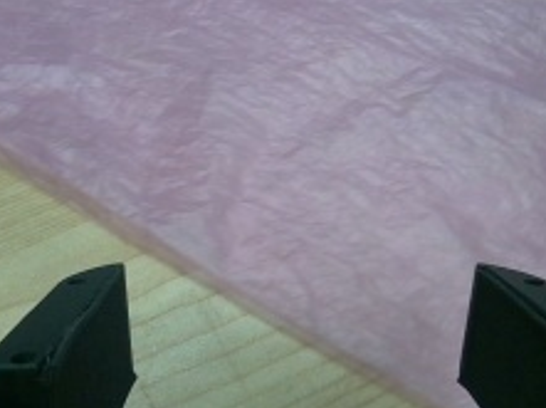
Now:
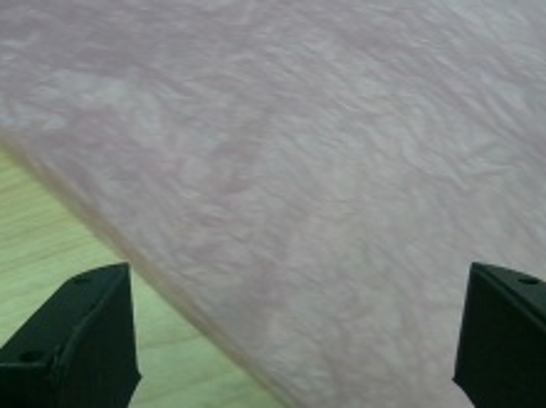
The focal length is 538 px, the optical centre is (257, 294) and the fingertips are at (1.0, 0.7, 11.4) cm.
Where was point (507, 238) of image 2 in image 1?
[445, 144]
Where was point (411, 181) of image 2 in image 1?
[347, 111]
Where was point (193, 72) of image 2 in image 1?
[133, 51]
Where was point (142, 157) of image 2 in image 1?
[94, 127]
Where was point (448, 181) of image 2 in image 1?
[381, 106]
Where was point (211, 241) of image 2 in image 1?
[170, 187]
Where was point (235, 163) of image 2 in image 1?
[183, 120]
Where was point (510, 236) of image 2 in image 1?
[447, 142]
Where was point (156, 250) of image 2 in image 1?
[120, 202]
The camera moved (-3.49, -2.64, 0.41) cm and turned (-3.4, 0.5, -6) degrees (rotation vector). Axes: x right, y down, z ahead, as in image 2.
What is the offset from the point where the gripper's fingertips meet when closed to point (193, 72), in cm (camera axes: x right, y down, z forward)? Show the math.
Match in image 1: (133, 51)
Lens distortion: small
Corrected for the turn = (133, 51) rotated by (3.4, -0.5, 6) degrees = (153, -1)
Disparity in y = -1 − 72 = -73 px
Pixels from centre = -1 − 294 = -295 px
Depth = (focal length × move down − pixels from centre × move ahead) ÷ disparity = (538 × (-2.64) − (-295) × 0.41) ÷ (-73) = (-1420.32 − (-120.95)) ÷ (-73) = -1299.37 ÷ (-73) = 17.8 cm
Right of the camera = (x − centre x) × depth ÷ focal length = (193 − 257) × 17.8 ÷ 538 = -2.1 cm
Down from the camera = (y − centre y) × depth ÷ focal length = (72 − 294) × 17.8 ÷ 538 = -7.3 cm
From the fingertips = (right, down, depth) − fingertips = (-2.1, -7.3, 17.8) − (1.0, 0.7, 11.4) = (-3.1, -8.0, 6.4) cm
Would closing now pinch that exact spot? no
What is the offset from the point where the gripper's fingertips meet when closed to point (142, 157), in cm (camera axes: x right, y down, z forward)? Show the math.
Match in image 1: (94, 127)
Lens distortion: small
Corrected for the turn = (94, 127) rotated by (3.4, -0.5, 6) degrees = (106, 74)
Disparity in y = 74 − 157 = -83 px
Pixels from centre = 74 − 294 = -220 px
Depth = (focal length × move down − pixels from centre × move ahead) ÷ disparity = (538 × (-2.64) − (-220) × 0.41) ÷ (-83) = (-1420.32 − (-90.2)) ÷ (-83) = -1330.12 ÷ (-83) = 16.0 cm
Right of the camera = (x − centre x) × depth ÷ focal length = (142 − 257) × 16.0 ÷ 538 = -3.4 cm
Down from the camera = (y − centre y) × depth ÷ focal length = (157 − 294) × 16.0 ÷ 538 = -4.1 cm
From the fingertips = (right, down, depth) − fingertips = (-3.4, -4.1, 16.0) − (1.0, 0.7, 11.4) = (-4.4, -4.8, 4.6) cm
Would closing now pinch that exact spot? no
